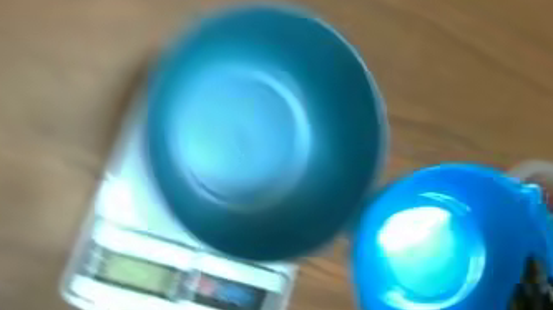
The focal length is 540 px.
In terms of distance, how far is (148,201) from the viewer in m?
0.390

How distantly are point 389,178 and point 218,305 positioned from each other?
0.625 feet

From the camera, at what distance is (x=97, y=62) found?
0.403 meters

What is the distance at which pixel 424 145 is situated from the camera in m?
0.513

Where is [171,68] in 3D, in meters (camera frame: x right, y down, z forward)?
(-0.067, -0.056, 0.342)

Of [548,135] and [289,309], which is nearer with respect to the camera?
[289,309]

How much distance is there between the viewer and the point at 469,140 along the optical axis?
0.533 m

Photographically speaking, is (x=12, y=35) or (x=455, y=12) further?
(x=455, y=12)

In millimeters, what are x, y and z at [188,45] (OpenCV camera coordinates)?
(-56, -70, 339)

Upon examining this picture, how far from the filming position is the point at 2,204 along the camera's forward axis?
0.372 m

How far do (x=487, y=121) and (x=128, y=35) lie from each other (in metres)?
0.356

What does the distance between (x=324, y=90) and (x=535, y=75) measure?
295mm

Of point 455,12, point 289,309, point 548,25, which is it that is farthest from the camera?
point 548,25

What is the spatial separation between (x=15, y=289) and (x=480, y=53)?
467 mm

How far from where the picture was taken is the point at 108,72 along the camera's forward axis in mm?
406

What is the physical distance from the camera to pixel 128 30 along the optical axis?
0.414m

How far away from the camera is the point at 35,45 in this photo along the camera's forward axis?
0.387 meters

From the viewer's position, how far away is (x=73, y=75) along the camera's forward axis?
396 millimetres

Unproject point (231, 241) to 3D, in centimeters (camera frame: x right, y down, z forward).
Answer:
(-2.9, 5.5, 35.4)

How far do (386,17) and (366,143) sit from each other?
177 millimetres

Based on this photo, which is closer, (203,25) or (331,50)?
(203,25)

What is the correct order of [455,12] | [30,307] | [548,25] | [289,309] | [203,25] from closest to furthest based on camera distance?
[203,25]
[30,307]
[289,309]
[455,12]
[548,25]

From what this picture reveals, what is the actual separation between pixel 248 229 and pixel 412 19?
27.7 centimetres
